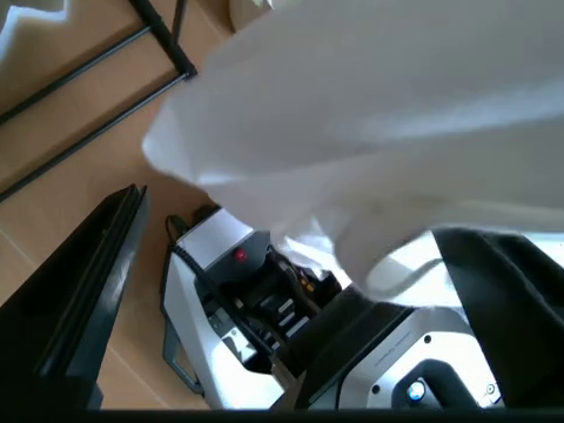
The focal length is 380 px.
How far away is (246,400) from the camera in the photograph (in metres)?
1.016

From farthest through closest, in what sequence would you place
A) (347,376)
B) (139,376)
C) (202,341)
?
1. (139,376)
2. (202,341)
3. (347,376)

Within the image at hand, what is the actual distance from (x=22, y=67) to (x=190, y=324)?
0.816 metres

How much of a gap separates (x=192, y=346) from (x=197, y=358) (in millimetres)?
38

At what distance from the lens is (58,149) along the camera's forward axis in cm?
102.4

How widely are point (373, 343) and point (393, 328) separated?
24mm

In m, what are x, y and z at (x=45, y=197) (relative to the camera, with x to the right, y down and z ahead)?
(-0.654, -0.038, 1.019)

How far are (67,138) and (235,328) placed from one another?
0.696 metres

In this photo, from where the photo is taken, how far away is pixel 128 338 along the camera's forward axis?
1.108 meters

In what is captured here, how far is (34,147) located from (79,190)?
0.529 ft

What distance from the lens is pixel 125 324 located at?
110.2 cm

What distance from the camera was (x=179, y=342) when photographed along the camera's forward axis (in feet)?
3.264

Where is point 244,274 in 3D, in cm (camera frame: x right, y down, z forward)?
(-10.1, 16.7, 102.7)

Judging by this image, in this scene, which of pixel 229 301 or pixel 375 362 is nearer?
pixel 375 362

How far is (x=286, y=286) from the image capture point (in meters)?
1.033

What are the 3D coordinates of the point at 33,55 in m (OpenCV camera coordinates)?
(-0.671, -0.421, 0.993)

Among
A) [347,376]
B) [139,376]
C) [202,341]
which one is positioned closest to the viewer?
[347,376]

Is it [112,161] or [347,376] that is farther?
[112,161]

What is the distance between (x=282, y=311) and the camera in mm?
1000

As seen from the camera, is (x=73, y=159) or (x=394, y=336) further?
(x=73, y=159)

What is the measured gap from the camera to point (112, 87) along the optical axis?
1068 millimetres

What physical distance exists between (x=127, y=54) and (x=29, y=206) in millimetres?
506

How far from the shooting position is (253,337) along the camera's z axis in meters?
1.006
